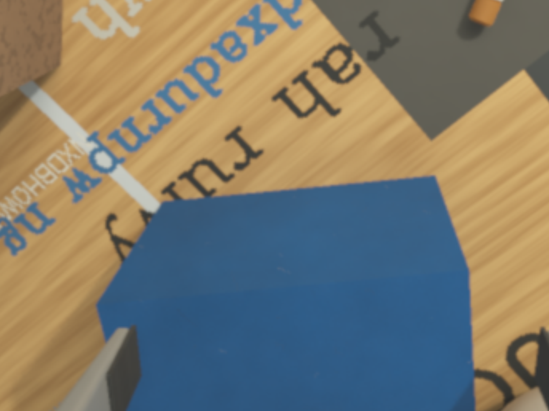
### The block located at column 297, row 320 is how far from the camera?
7.4 inches

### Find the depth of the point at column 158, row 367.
7.9 inches

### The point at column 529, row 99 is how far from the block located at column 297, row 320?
4.6 inches

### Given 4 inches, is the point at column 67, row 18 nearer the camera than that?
No

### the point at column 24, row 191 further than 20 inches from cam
No

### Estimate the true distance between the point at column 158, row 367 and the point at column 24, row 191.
4.0 inches

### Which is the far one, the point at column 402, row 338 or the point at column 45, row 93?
The point at column 45, row 93

